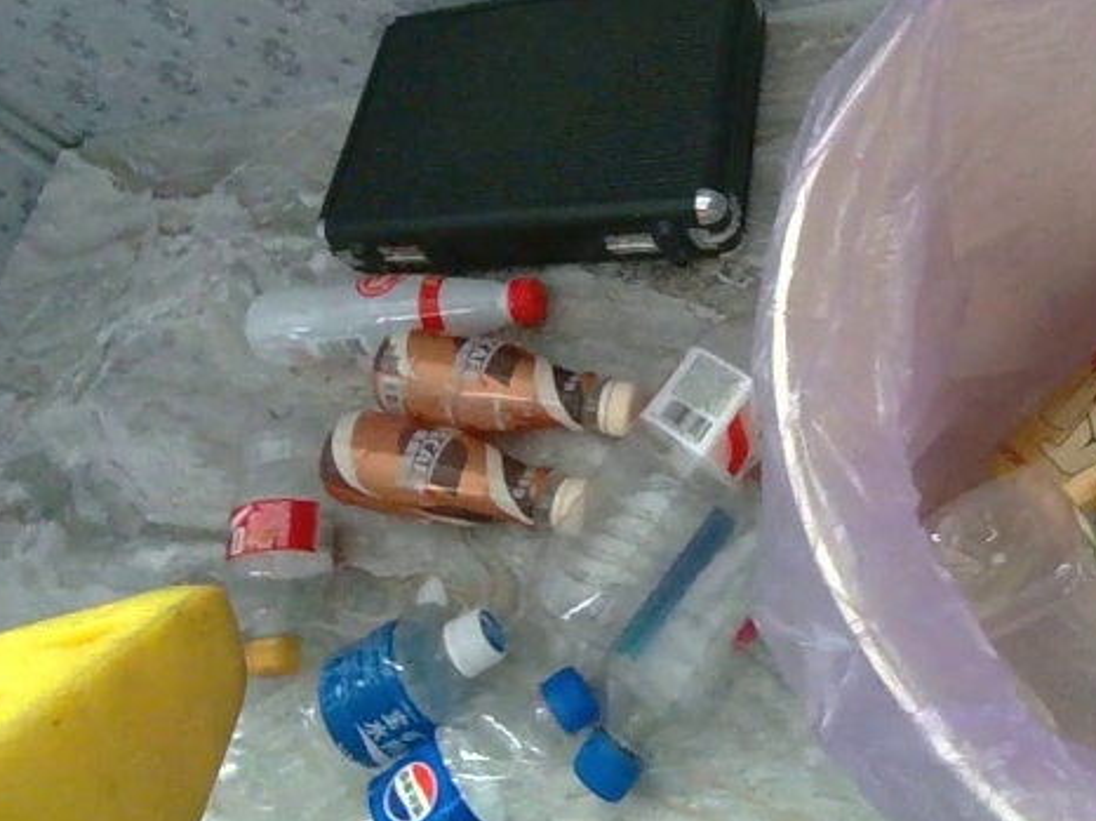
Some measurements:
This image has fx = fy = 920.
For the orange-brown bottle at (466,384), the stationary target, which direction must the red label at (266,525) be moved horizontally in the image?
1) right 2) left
1) right
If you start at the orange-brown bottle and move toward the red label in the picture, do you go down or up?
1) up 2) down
2) down
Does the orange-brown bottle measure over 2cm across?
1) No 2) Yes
2) Yes
